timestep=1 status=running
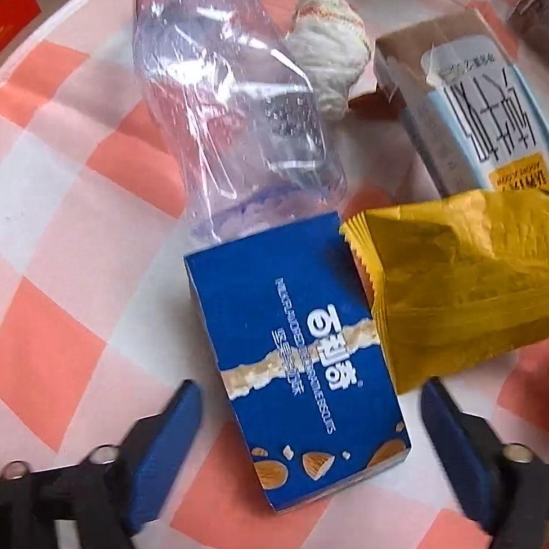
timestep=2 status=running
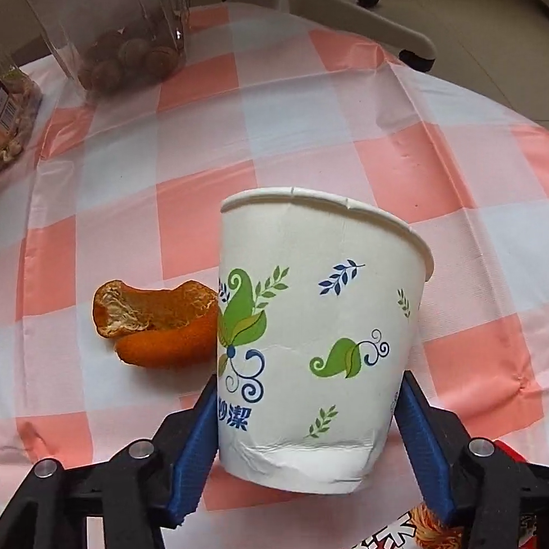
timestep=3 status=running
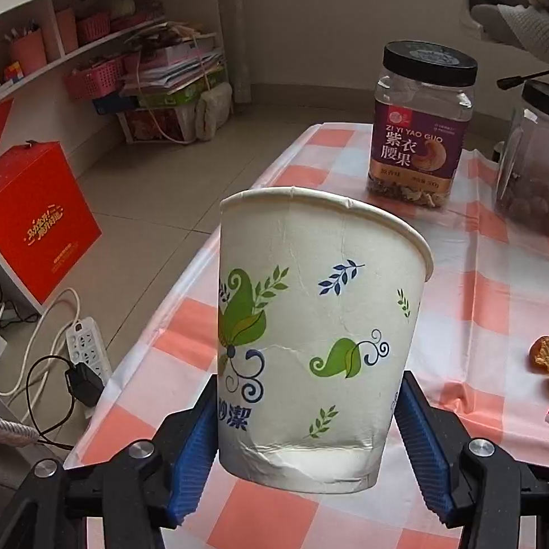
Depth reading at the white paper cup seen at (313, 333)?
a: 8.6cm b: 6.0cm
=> a: 8.6cm
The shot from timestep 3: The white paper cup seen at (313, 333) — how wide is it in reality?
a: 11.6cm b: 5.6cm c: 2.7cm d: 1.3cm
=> b: 5.6cm
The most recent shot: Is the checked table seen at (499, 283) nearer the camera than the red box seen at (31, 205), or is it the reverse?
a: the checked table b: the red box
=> a: the checked table
